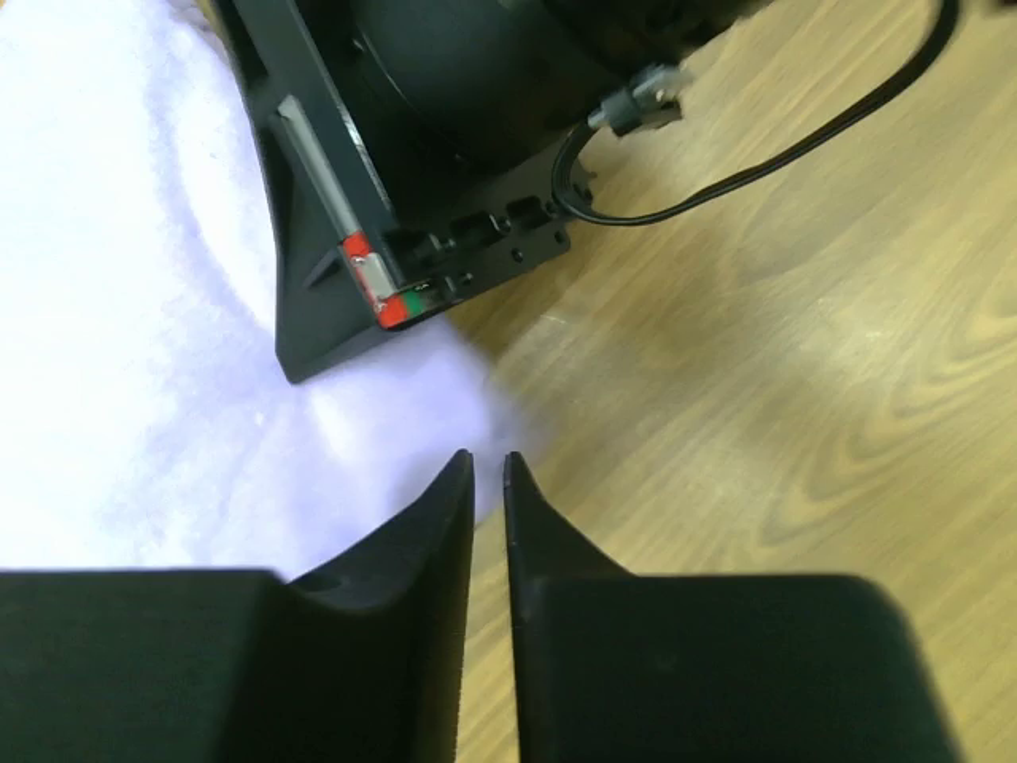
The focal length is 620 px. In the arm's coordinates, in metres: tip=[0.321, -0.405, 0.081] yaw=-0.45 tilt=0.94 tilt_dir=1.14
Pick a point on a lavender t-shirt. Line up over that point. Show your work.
Lavender t-shirt: pixel (129, 318)
Going straight down, the gripper lands at: (501, 447)
Error right in the image ~ -0.130 m
Error up in the image ~ 0.045 m
Image right, in the arm's axes = (cos(yaw), sin(yaw)) = (cos(-0.45), sin(-0.45)) = (0.900, -0.435)
Image up, in the arm's axes = (-sin(yaw), cos(yaw)) = (0.435, 0.900)
Move = error right * image right + error up * image up = -0.130 * (0.900, -0.435) + 0.045 * (0.435, 0.900) = (-0.097, 0.097) m
Goal = tip + move = (0.321, -0.405) + (-0.097, 0.097) = (0.224, -0.308) m
Length of the move = sqrt((-0.097)**2 + 0.097**2) = 0.137 m
Lined up already (within 0.02 m)? 0.137 >= 0.02, so no
